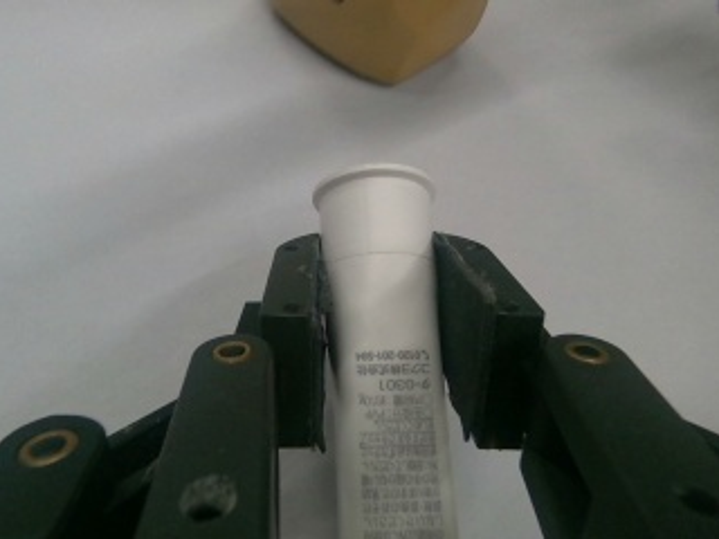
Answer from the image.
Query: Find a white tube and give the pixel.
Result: [380, 326]
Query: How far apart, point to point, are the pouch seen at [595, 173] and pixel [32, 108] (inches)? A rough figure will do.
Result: no pouch in view
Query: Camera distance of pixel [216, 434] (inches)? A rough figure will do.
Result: 2 in
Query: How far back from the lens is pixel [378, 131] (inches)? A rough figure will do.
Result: 7 in
